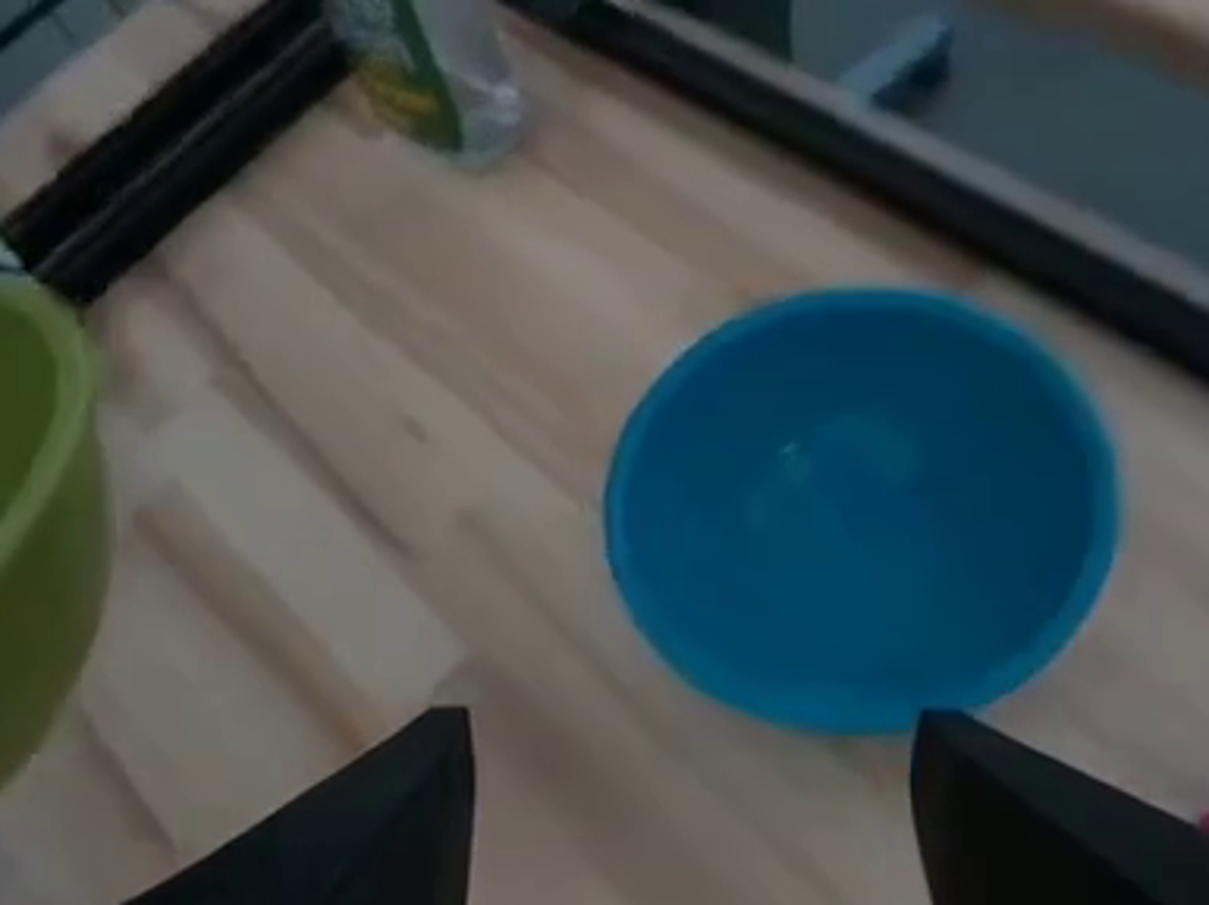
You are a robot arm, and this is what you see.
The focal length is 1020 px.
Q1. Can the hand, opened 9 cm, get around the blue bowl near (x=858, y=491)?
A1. no

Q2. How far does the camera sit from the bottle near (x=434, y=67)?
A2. I'd estimate 44.4 cm.

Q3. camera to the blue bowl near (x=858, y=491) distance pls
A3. Its depth is about 36.4 cm.

